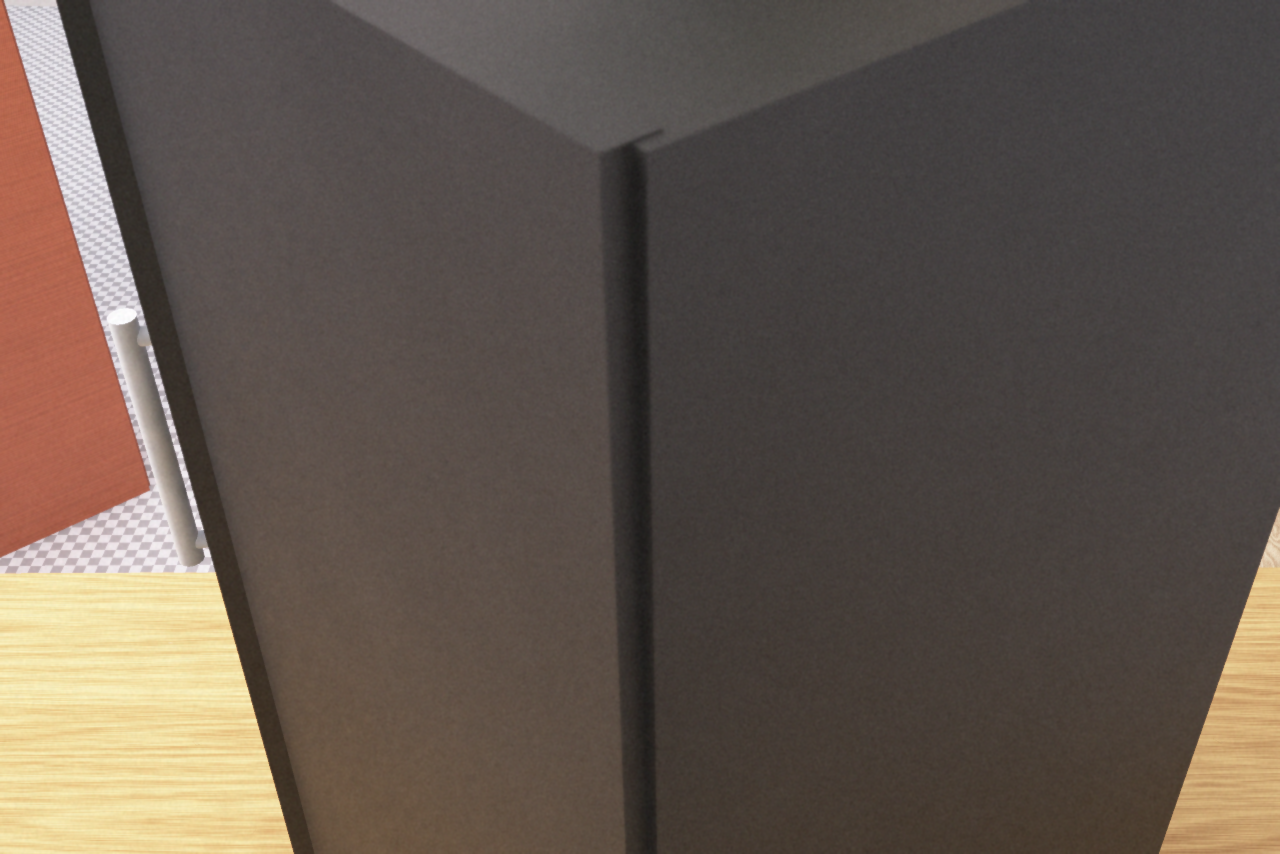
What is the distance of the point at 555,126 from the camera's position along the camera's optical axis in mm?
212

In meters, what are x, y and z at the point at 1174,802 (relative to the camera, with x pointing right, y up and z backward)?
(0.217, -0.153, -0.575)

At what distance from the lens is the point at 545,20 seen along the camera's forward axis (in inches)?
9.65

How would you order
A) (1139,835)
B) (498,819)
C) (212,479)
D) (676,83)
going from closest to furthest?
(676,83) < (498,819) < (212,479) < (1139,835)

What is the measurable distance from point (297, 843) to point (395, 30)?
0.429 m

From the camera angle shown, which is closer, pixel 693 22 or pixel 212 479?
pixel 693 22

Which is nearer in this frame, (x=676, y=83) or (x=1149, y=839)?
(x=676, y=83)

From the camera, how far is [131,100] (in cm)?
36.6

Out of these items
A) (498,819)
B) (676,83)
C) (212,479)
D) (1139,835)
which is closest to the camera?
(676,83)

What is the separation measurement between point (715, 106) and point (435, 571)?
0.153m

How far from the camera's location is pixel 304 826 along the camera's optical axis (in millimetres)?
578

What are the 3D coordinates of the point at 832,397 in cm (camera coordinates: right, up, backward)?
(3.7, 0.6, -26.8)

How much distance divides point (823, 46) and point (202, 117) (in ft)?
0.535

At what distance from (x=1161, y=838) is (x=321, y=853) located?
34.7 cm

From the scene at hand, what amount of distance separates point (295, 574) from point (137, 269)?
0.101 m

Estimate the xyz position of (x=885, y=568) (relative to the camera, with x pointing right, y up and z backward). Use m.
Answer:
(0.055, -0.032, -0.316)

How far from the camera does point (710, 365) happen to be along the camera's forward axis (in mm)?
239

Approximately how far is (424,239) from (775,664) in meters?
0.118

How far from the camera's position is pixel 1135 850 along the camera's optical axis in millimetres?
572

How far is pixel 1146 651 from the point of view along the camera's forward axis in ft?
1.511

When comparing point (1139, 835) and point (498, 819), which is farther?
point (1139, 835)

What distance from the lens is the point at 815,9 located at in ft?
0.810

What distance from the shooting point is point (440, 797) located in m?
0.404
